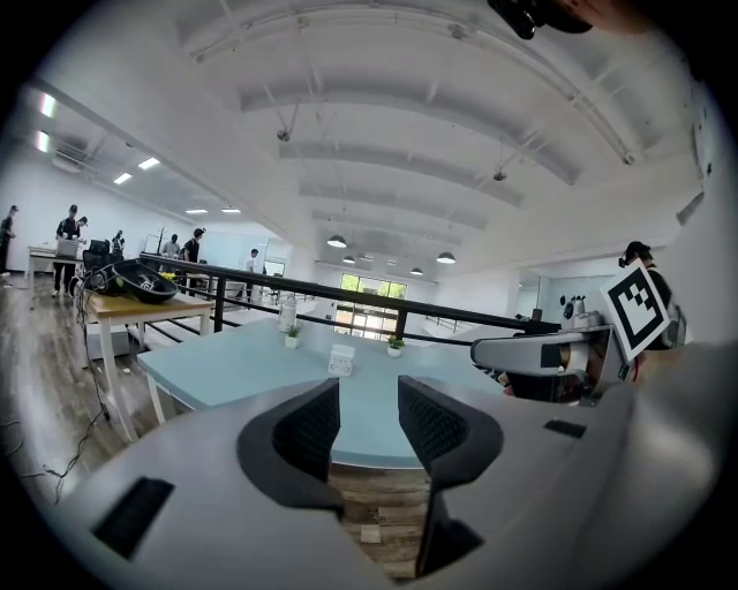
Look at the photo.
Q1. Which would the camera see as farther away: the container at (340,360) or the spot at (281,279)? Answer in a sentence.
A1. Of the two, the container at (340,360) and the spot at (281,279), the farther is the spot at (281,279).

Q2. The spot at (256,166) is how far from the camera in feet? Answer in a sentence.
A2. Judging by eye, the spot at (256,166) is 8.7 ft from the camera.

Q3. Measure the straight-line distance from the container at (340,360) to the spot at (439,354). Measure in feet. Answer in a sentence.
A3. Going straight from the container at (340,360) to the spot at (439,354) covers 2.3 ft.

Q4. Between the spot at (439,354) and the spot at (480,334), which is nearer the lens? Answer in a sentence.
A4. Of the spot at (480,334) and the spot at (439,354), the lower depth value goes to the spot at (439,354).

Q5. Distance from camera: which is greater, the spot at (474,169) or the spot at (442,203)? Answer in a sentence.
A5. Checking the spot at (474,169) against the spot at (442,203), the farther from the camera turns out to be the spot at (442,203).

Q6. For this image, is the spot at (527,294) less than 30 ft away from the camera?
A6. yes

